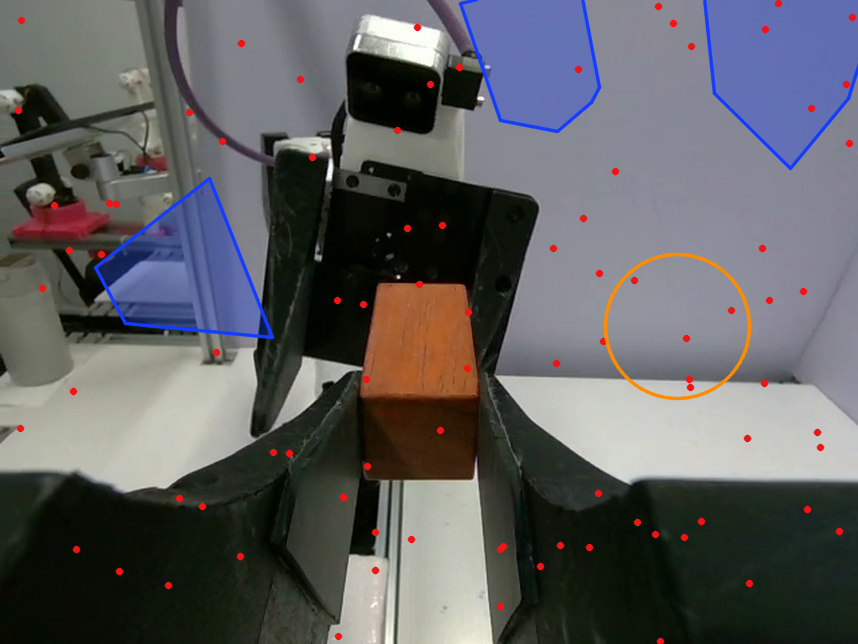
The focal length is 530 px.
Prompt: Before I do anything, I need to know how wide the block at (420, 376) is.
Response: 3.0 centimeters

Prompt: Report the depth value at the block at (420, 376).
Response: 13.6 centimeters

